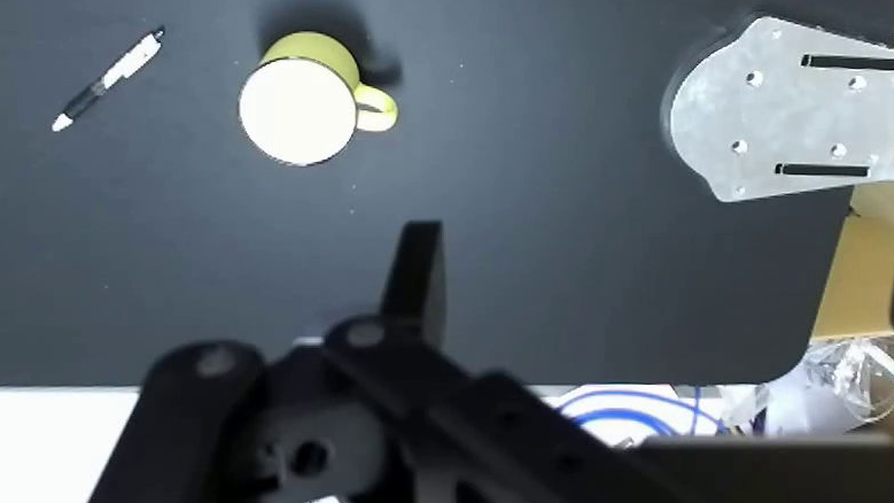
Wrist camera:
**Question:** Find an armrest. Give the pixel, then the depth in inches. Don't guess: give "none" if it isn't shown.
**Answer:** none

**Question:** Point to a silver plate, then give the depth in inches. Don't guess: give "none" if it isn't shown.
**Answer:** <793, 115>, 31.4 inches

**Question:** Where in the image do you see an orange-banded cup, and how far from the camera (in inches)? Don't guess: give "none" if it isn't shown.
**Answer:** none

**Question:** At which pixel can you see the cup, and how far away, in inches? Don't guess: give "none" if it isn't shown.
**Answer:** <309, 97>, 26.5 inches

